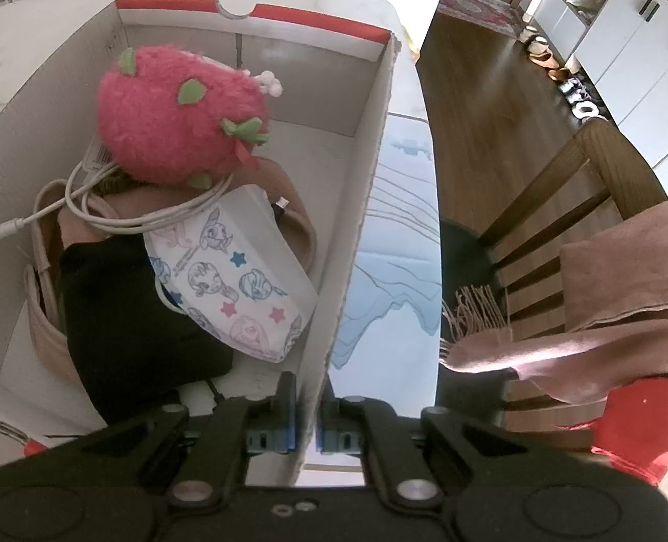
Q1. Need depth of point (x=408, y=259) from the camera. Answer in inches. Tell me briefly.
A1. Its depth is about 9.7 inches.

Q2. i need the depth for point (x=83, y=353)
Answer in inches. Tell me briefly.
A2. Roughly 6.4 inches from the viewpoint.

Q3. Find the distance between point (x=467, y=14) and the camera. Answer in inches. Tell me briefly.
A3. Point (x=467, y=14) sits about 69.8 inches away.

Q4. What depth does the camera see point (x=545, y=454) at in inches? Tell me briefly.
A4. Depth: 2.4 inches.

